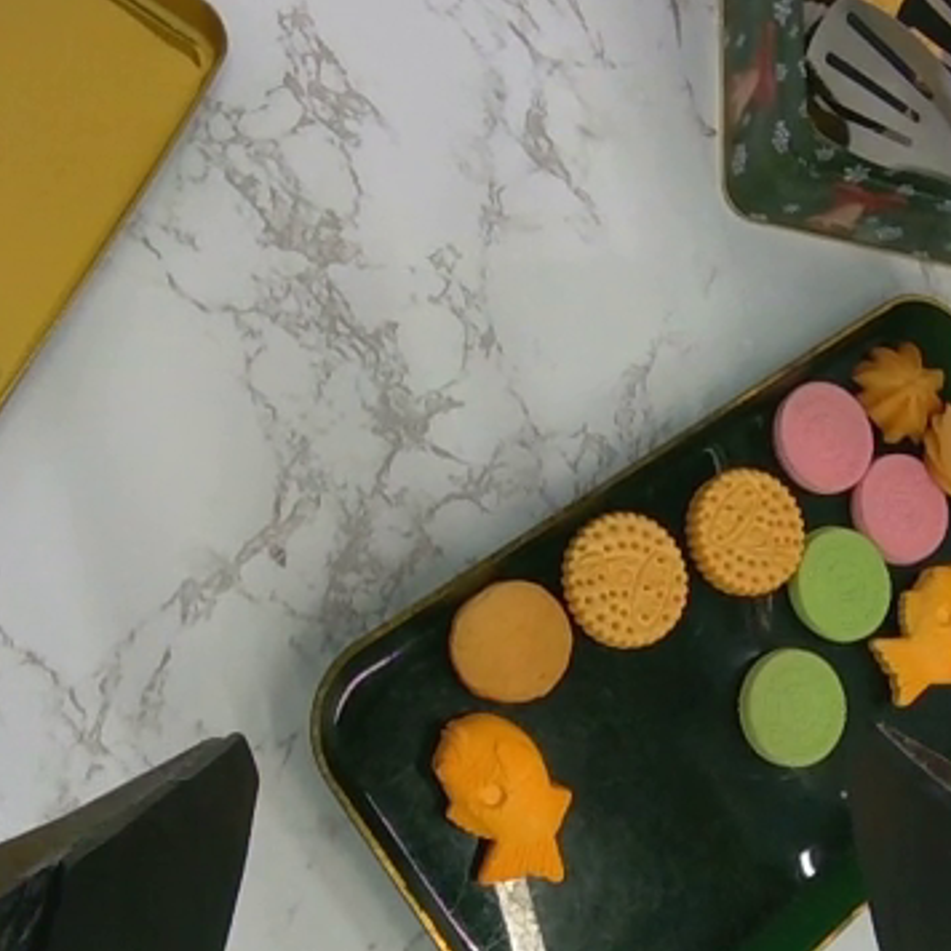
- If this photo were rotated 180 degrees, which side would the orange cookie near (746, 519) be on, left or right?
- Left.
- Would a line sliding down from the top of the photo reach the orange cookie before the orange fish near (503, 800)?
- Yes.
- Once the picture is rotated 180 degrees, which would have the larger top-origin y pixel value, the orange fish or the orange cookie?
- The orange cookie.
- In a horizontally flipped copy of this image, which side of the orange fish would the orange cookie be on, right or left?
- Left.
